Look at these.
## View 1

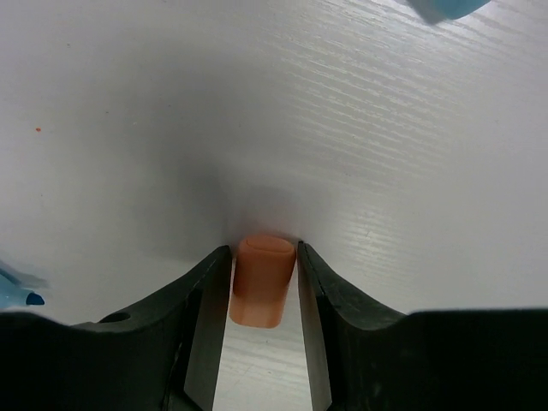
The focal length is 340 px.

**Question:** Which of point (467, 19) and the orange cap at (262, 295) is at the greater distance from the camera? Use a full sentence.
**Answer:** Of point (467, 19) and the orange cap at (262, 295), the one with the larger depth is the orange cap at (262, 295).

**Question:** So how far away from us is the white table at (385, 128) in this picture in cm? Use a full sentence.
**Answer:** The white table at (385, 128) has a depth from the camera of 12.9 cm.

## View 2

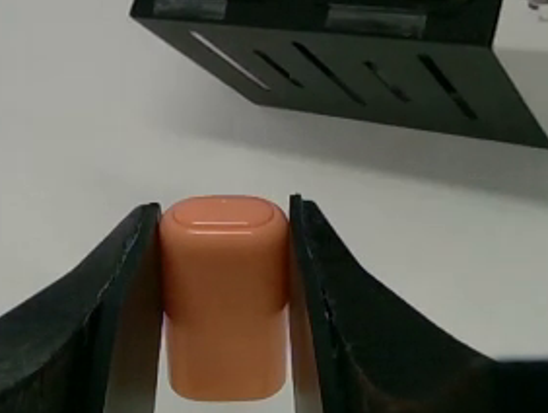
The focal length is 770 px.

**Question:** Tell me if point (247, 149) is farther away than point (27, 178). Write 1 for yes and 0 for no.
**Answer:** 0

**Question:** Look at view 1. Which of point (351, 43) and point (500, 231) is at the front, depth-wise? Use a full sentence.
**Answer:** Comparing point (351, 43) with point (500, 231), the nearer to the camera is point (351, 43).

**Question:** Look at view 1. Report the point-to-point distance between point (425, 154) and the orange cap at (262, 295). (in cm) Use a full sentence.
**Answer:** The Euclidean distance from point (425, 154) to the orange cap at (262, 295) measures 8.7 cm.

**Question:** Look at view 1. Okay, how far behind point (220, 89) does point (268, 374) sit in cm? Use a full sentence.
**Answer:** The range offset of point (268, 374) beyond point (220, 89) is 6.4 cm.

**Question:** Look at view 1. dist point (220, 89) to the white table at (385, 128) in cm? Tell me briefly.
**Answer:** Straight-line distance, point (220, 89) to the white table at (385, 128): 6.3 cm.

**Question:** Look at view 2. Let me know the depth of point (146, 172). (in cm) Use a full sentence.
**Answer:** Point (146, 172) sits 51.8 cm from the camera.

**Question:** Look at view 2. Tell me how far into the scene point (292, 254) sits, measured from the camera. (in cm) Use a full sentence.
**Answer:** Measured from the camera, point (292, 254) is 13.0 cm away.

